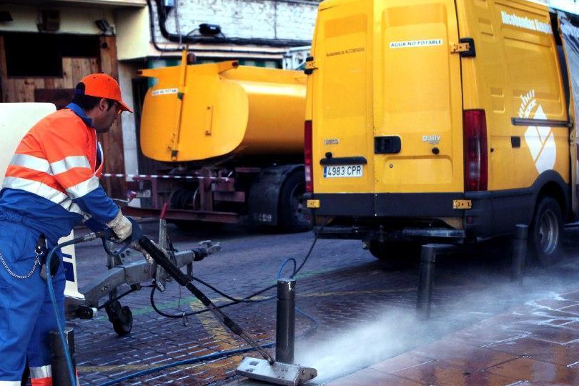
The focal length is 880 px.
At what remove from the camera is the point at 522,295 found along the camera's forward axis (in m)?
7.74

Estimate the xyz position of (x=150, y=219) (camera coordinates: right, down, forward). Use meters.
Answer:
(-2.35, 0.45, 15.01)

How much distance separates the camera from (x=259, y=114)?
43.0 feet

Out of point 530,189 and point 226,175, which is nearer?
point 530,189

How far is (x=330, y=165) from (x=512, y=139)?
5.71ft

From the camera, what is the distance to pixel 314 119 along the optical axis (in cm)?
874

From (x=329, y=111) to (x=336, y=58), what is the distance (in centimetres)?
52

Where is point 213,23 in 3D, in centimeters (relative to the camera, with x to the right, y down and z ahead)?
(-171, -381, 1992)

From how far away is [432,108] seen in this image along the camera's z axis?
25.9ft

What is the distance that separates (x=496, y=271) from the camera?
9098 millimetres

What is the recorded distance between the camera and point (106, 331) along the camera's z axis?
278 inches

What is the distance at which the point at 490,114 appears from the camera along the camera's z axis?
7832 mm

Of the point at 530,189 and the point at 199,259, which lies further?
the point at 530,189

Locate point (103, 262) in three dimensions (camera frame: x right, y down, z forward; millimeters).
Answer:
(-2296, 859, 10936)

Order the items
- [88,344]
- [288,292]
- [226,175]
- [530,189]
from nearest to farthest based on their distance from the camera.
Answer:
[288,292] < [88,344] < [530,189] < [226,175]

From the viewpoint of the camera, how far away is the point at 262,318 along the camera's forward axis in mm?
7344

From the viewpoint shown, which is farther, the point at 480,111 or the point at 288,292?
the point at 480,111

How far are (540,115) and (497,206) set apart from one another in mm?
1299

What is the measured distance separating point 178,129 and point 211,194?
3.77 ft

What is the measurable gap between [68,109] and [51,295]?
3.09 ft

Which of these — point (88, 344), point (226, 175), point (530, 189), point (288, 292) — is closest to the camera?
point (288, 292)

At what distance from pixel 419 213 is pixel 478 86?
4.10 feet

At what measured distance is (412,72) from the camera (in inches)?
315
